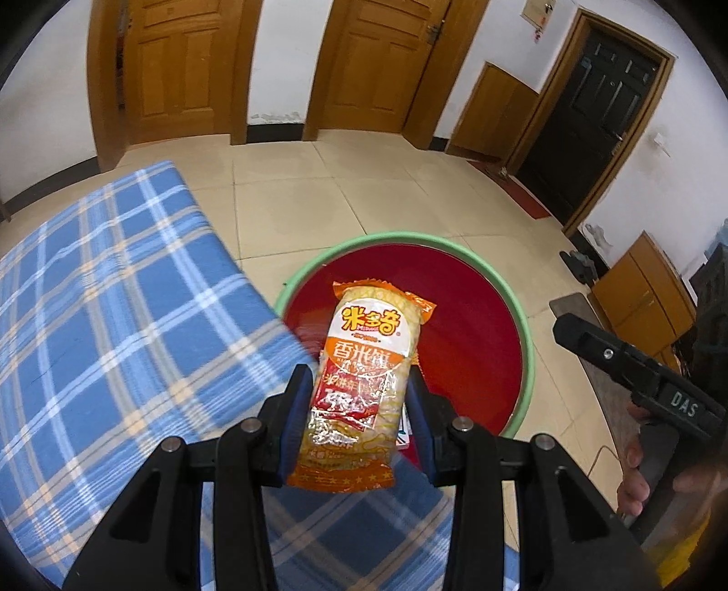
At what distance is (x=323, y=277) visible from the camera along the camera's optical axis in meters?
0.274

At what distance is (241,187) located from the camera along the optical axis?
113.0 centimetres

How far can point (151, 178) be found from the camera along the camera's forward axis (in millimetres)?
235

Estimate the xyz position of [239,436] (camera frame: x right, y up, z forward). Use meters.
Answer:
(-0.034, -0.038, 0.066)

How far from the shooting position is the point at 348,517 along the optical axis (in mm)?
115

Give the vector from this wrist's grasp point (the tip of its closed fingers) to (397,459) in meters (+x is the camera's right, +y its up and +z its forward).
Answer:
(0.021, -0.055, 0.009)

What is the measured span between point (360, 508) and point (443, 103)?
7.222 ft

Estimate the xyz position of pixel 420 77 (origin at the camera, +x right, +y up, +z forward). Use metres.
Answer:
(0.450, 1.694, 1.590)

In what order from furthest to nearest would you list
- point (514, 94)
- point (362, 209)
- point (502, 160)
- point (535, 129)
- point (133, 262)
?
point (502, 160) → point (535, 129) → point (514, 94) → point (362, 209) → point (133, 262)

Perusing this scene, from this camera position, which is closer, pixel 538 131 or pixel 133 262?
pixel 133 262

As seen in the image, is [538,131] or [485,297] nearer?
[485,297]

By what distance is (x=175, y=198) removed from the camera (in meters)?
0.221

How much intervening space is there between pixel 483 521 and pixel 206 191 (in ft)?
4.523

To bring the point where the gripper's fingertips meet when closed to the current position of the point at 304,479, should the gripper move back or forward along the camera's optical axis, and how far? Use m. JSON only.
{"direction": "back", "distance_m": 0.043}

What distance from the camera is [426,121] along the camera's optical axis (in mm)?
1746

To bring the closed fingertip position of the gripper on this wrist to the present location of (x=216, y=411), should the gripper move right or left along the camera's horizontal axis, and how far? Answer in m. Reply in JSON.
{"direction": "left", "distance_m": 0.080}

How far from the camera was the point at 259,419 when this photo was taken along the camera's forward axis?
0.073 m

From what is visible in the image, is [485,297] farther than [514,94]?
No

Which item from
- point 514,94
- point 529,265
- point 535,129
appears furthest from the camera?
point 535,129

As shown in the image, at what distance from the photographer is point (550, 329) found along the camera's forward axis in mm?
1076

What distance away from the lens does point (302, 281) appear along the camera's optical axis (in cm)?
24.8

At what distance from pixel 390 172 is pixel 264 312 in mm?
1561

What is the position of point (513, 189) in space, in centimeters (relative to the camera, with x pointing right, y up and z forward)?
(128.1, 93.6, 197.4)

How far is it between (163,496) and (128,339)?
5.76 inches

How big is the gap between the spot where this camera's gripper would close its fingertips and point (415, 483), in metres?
0.076

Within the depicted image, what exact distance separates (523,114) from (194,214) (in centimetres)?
271.0

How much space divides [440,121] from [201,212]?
2115mm
